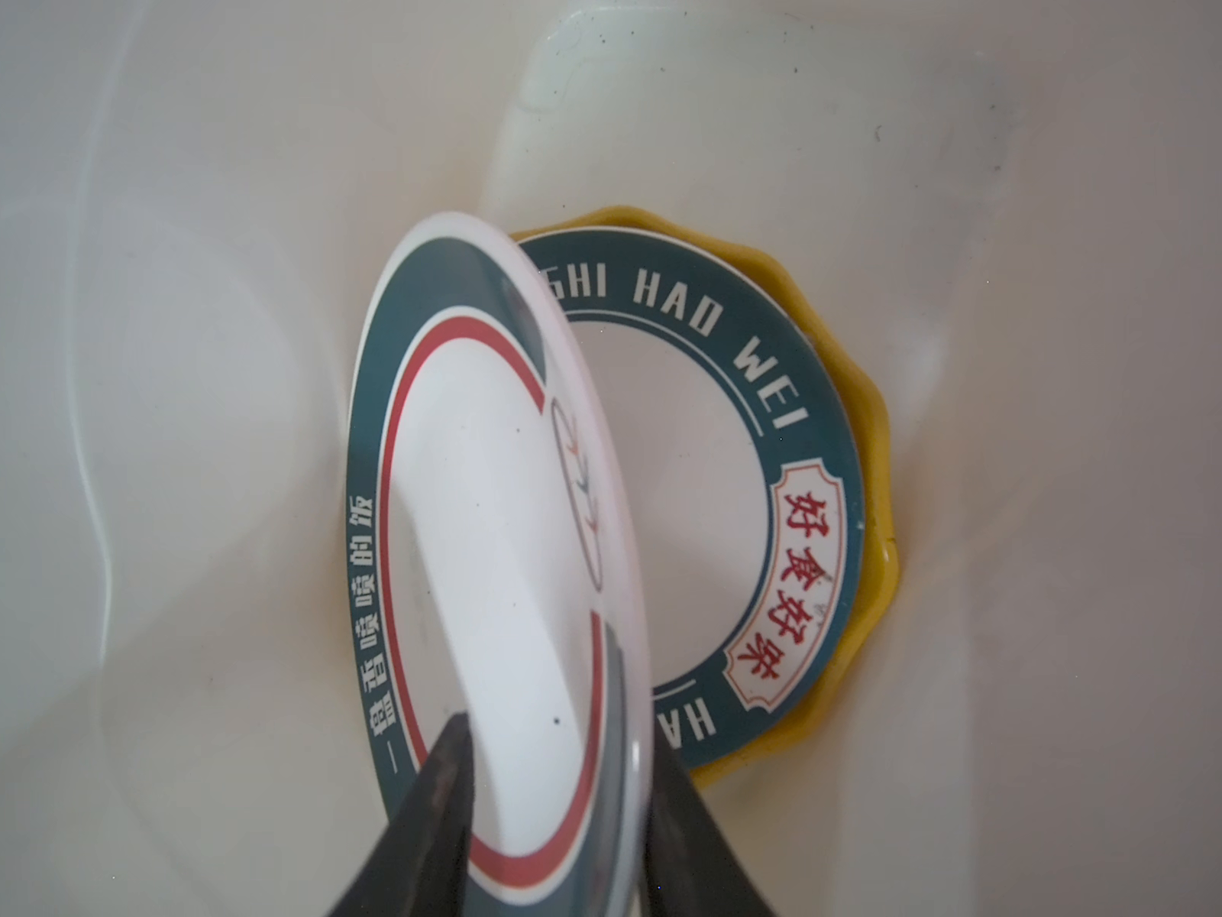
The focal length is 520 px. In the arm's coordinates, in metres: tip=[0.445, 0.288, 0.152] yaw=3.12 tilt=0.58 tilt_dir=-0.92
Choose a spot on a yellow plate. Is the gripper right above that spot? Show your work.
Yellow plate: at (874, 491)
Spot straight below the gripper: (569, 701)
Offset right in the picture ≈ 0.069 m
Offset up in the picture ≈ 0.036 m
Picture right, in the arm's axes = (cos(yaw), sin(yaw)) = (cos(3.12), sin(3.12)) = (-1.000, 0.022)
Picture up, in the arm's axes = (-sin(yaw), cos(yaw)) = (-0.022, -1.000)
Move = offset right * picture right + offset up * picture up = 0.069 * (-1.000, 0.022) + 0.036 * (-0.022, -1.000) = (-0.070, -0.034) m
Goal = tip + move = (0.445, 0.288) + (-0.070, -0.034) = (0.375, 0.254) m
Distance to move = sqrt((-0.070)^2 + (-0.034)^2) = 0.078 m
Lined up (within 0.02 m)? 0.078 >= 0.02, so no
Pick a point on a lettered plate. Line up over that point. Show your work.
Lettered plate: at (723, 476)
Spot straight below the gripper: (569, 701)
Offset right in the picture ≈ 0.027 m
Offset up in the picture ≈ 0.040 m
Picture right, in the arm's axes = (cos(yaw), sin(yaw)) = (cos(3.12), sin(3.12)) = (-1.000, 0.022)
Picture up, in the arm's axes = (-sin(yaw), cos(yaw)) = (-0.022, -1.000)
Move = offset right * picture right + offset up * picture up = 0.027 * (-1.000, 0.022) + 0.040 * (-0.022, -1.000) = (-0.028, -0.039) m
Goal = tip + move = (0.445, 0.288) + (-0.028, -0.039) = (0.417, 0.249) m
Distance to move = sqrt((-0.028)^2 + (-0.039)^2) = 0.048 m
Already lined up (within 0.02 m)? 0.048 >= 0.02, so no
